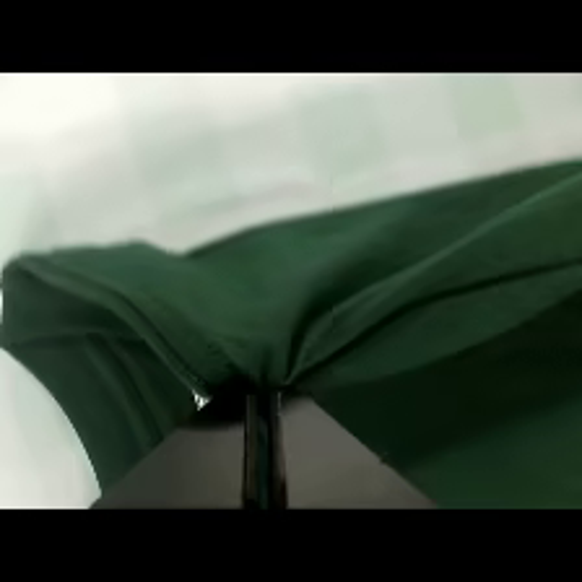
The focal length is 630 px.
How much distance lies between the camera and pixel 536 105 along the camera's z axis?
1.043 feet

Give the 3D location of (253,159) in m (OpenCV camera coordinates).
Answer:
(-0.008, -0.063, 0.278)

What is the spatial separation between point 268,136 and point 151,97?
0.05 metres

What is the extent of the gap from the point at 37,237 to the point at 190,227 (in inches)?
2.49

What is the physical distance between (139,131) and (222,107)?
0.126 feet

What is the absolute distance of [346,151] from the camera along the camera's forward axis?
29.0 centimetres

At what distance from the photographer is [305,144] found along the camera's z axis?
285 mm

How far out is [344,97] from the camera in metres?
0.29

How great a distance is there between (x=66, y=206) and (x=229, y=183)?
7.0 cm

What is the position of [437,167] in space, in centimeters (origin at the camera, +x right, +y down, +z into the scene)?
(8.1, -6.5, 30.3)

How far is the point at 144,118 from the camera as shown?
0.871 feet

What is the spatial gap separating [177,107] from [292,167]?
56mm

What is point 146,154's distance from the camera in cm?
26.6

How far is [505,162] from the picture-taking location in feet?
1.03

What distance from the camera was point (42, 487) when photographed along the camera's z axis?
0.825ft

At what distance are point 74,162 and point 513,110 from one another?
0.704 feet

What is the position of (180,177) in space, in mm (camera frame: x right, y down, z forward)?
(-39, -53, 269)

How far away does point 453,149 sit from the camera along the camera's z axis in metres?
0.30
